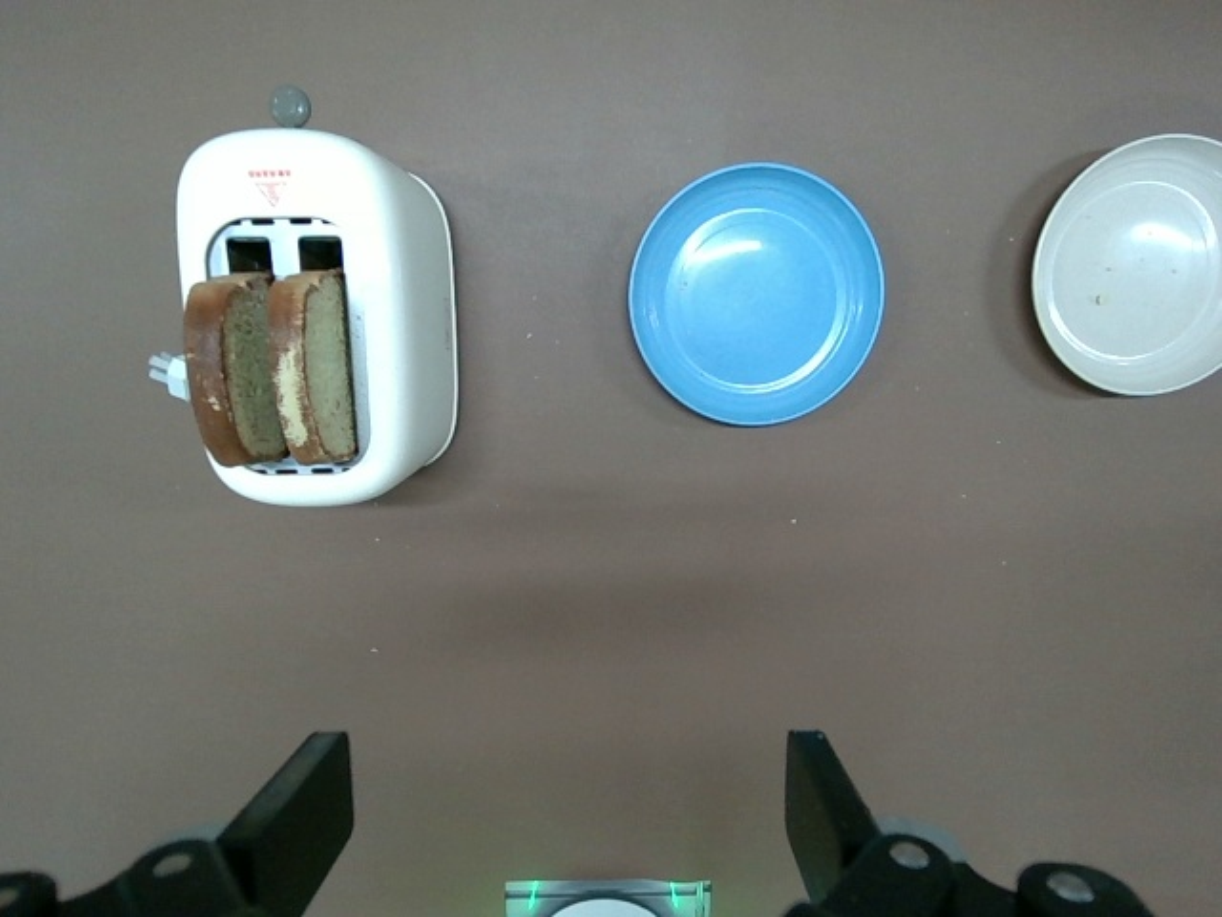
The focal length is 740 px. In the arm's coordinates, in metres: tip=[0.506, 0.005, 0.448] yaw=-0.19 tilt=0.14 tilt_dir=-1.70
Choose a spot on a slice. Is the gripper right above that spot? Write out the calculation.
Slice: pixel (308, 304)
Going straight down, the gripper lands at: (599, 419)
Error right in the image ≈ -0.145 m
Error up in the image ≈ 0.097 m
Image right, in the arm's axes = (cos(yaw), sin(yaw)) = (cos(-0.19), sin(-0.19)) = (0.982, -0.189)
Image up, in the arm's axes = (-sin(yaw), cos(yaw)) = (0.189, 0.982)
Move = error right × image right + error up × image up = -0.145 × (0.982, -0.189) + 0.097 × (0.189, 0.982) = (-0.124, 0.123) m
Target = tip + move = (0.506, 0.005) + (-0.124, 0.123) = (0.382, 0.128) m
Distance to move = √((-0.124)² + 0.123²) = 0.175 m
Lined up (within 0.02 m)? 0.175 ≥ 0.02, so no
